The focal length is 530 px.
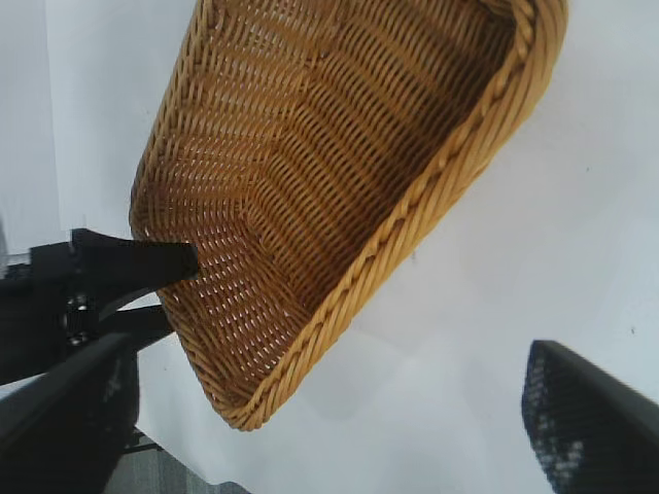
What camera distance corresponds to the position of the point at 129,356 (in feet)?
0.377

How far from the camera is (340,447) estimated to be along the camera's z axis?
35.5 cm

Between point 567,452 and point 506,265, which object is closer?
point 567,452

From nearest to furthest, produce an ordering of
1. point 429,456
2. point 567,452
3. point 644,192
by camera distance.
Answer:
point 567,452, point 644,192, point 429,456

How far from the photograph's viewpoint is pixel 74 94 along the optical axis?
60.9 cm

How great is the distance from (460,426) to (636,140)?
0.555 feet

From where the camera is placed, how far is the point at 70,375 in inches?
3.77

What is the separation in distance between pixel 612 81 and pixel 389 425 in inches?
8.76

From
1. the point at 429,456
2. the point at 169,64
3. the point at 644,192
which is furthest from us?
the point at 169,64

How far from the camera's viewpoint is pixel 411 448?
31.4cm

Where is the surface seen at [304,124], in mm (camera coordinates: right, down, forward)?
(-19, -74, 350)

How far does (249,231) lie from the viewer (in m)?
0.388

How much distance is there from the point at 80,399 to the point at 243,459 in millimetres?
374

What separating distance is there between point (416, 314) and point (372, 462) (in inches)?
4.15

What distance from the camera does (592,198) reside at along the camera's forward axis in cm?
23.8

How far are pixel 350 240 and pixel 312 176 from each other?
0.172 feet

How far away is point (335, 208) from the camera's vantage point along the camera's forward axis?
1.104 ft

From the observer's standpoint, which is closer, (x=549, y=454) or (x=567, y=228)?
(x=549, y=454)

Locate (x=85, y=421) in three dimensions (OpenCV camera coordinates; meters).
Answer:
(-0.045, 0.034, 0.097)

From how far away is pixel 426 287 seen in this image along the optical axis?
30.1 cm

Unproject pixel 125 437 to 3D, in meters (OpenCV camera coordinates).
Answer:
(-0.044, 0.043, 0.114)

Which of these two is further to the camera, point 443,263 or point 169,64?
point 169,64

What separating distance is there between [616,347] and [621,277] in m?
0.031
